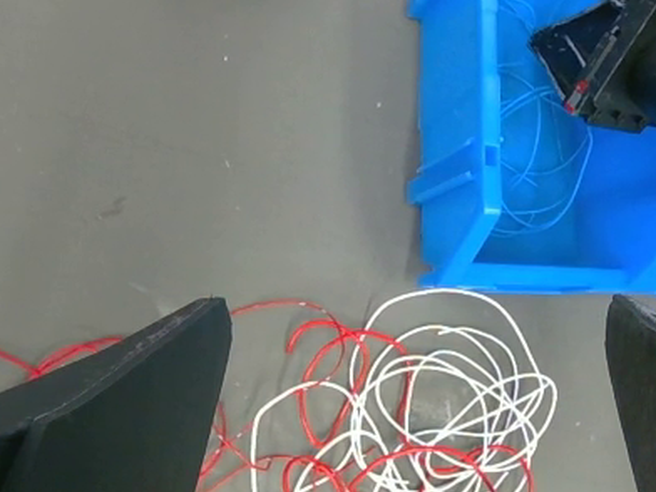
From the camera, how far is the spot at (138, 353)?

11.2 cm

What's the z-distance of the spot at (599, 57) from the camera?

33.6 cm

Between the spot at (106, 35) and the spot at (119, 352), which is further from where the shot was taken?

the spot at (106, 35)

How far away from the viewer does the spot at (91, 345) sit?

38.5 cm

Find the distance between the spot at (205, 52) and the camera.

42.1 cm

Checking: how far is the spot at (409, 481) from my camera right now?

42.1 cm

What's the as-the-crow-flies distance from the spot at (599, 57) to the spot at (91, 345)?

32.3 cm

